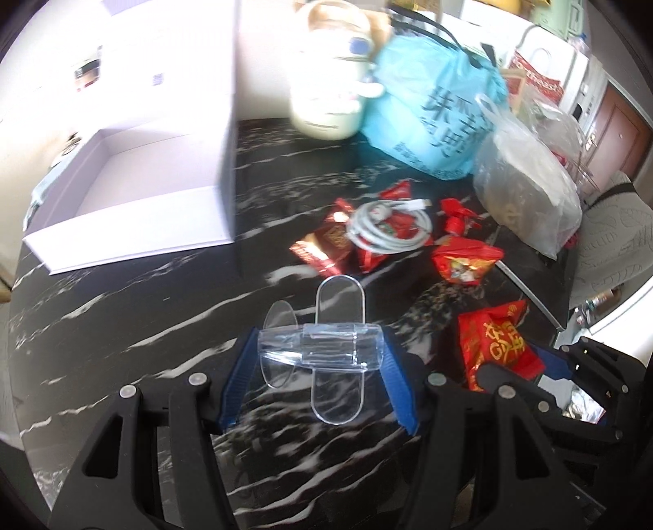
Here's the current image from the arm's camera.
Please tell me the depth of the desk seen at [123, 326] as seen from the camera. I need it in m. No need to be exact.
0.14 m from the camera.

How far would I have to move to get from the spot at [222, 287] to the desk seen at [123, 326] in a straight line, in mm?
Around 90 mm.

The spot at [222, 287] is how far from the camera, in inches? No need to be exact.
Depth: 7 in.

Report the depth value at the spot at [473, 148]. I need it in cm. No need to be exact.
Somewhere near 25 cm.

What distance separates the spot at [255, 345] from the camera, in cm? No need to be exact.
11 cm, roughly.

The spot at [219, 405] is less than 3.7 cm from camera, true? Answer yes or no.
No.

